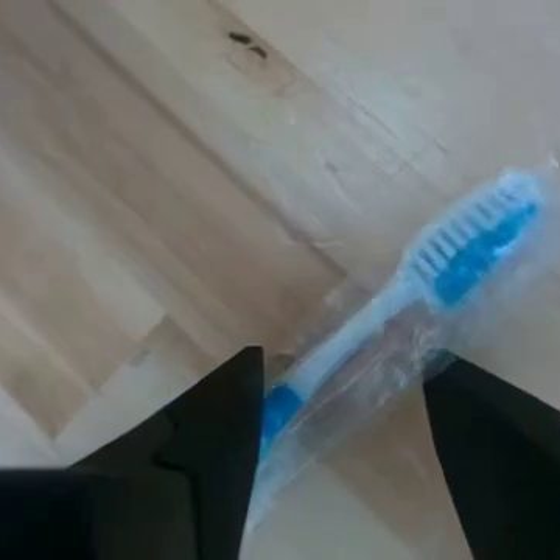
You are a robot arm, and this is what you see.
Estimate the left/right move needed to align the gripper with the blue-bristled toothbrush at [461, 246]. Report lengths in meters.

It comes to 0.022 m right.

